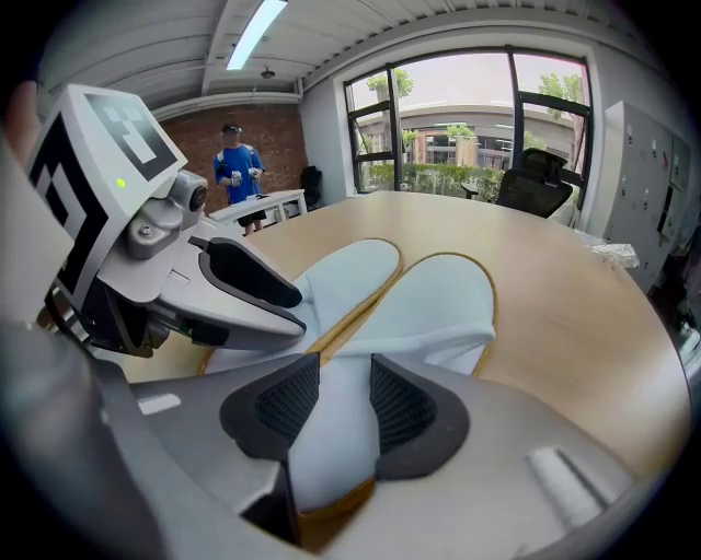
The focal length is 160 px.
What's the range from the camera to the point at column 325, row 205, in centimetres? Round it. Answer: 326
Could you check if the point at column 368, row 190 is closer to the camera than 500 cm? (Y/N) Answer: Y
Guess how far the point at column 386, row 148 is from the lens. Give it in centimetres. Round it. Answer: 211
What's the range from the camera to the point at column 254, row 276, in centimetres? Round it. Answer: 14
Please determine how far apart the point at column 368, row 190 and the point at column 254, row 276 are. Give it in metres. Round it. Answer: 3.01
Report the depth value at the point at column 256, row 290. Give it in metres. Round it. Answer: 0.14
